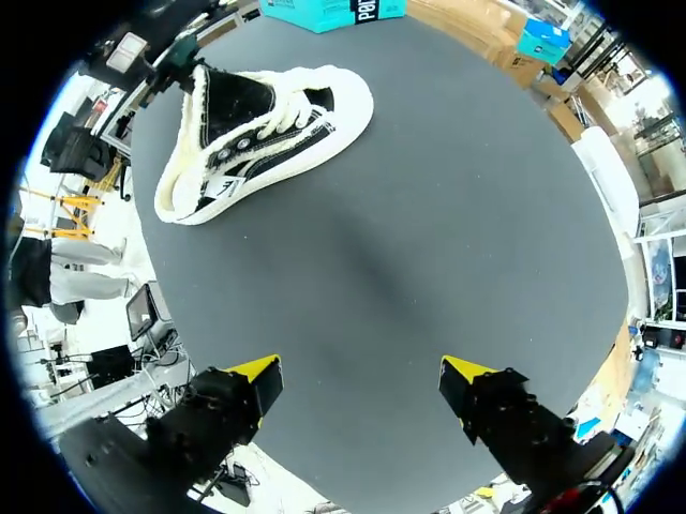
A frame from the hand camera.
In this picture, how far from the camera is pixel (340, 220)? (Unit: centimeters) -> Roughly 22cm.
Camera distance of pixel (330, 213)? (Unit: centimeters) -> Roughly 22cm.
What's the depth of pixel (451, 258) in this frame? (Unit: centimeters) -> It's about 21cm away.
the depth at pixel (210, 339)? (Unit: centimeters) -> 22cm.
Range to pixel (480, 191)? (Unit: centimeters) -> Looks like 22cm.
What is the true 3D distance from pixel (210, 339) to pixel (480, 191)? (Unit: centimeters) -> I get 36cm.
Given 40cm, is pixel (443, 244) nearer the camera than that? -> Yes
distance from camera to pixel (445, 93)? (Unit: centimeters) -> Its depth is about 22cm.
